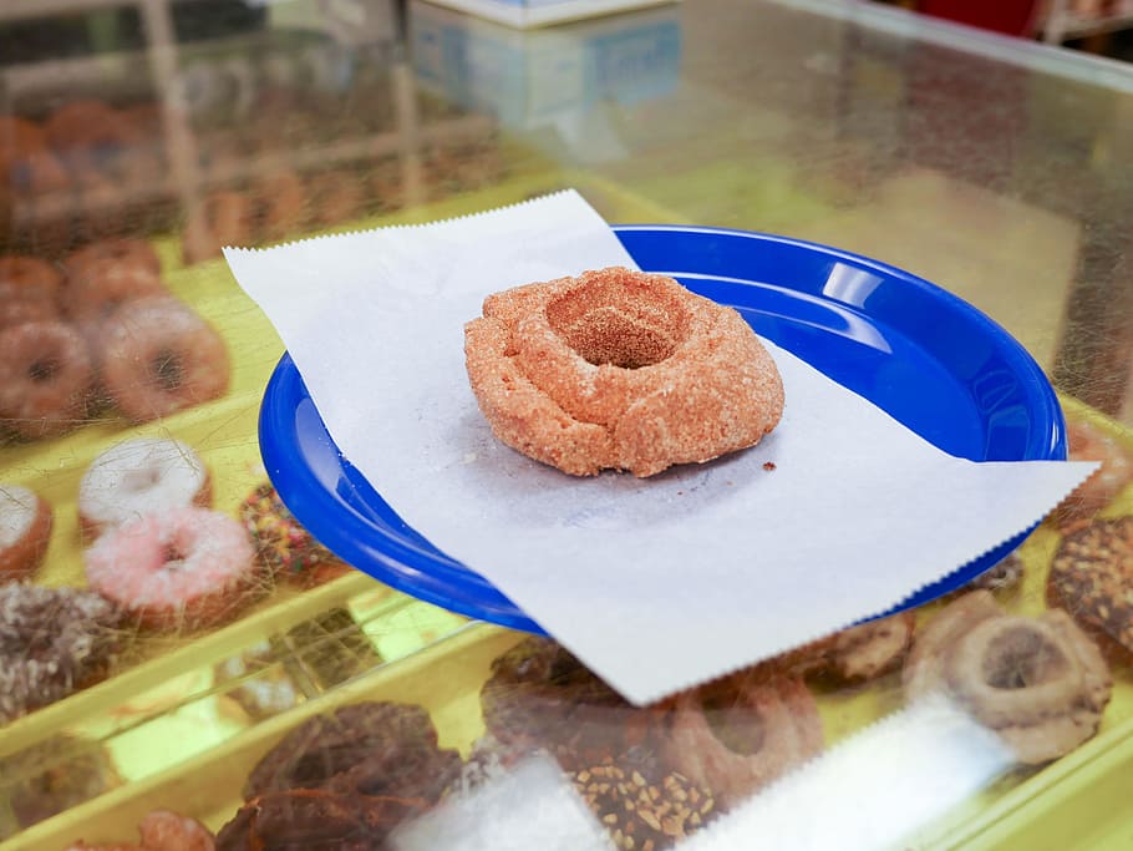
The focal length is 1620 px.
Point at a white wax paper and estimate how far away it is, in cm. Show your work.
Location: (618, 528)
Opposite edges: (225, 254), (923, 584)
Size in the image = √((923 − 225)² + (584 − 254)²) = 772 px
Real size ≈ 20.6 cm
Distance = focal length × real size ÷ size in the image = 1620 × 20.6 ÷ 772 = 43.2 cm
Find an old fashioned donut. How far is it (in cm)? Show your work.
Location: (619, 374)
Opposite edges: (467, 356), (781, 391)
Size in the image = √((781 − 467)² + (391 − 356)²) = 316 px
Real size ≈ 8.8 cm
Distance = focal length × real size ÷ size in the image = 1620 × 8.8 ÷ 316 = 45.1 cm
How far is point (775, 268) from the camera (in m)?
0.540
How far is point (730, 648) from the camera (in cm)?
36.7
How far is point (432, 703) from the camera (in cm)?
37.2
